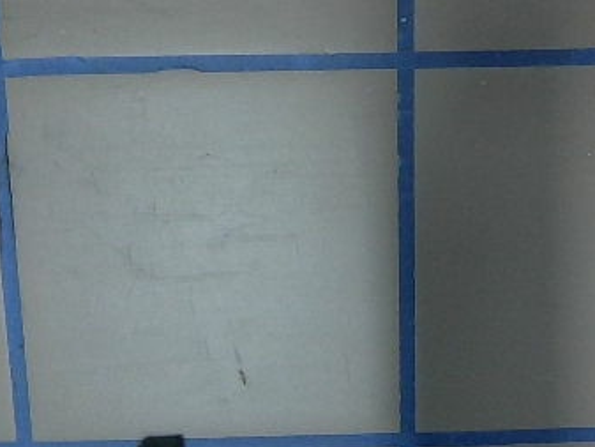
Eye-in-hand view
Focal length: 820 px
Length of the straight line joining the spot at (110, 348) and the spot at (196, 142) (inches)? Just the number. Answer: 5.5
Length of the straight line joining the spot at (323, 15) and the spot at (315, 375) (inches)? Just the number. Answer: 8.7
Length of the straight line joining the spot at (368, 209) and the spot at (216, 2) (inches)? Just the number. Answer: 6.0
How far does the spot at (110, 348) lie from the point of view of this shot (inches)? Just the number. Answer: 20.7
Tell me the distance from the viewpoint to the spot at (415, 136). Use inches. Just the number. Answer: 19.0
Estimate how far from the lens the spot at (323, 15) is. Use inches. Just the number. Answer: 18.4
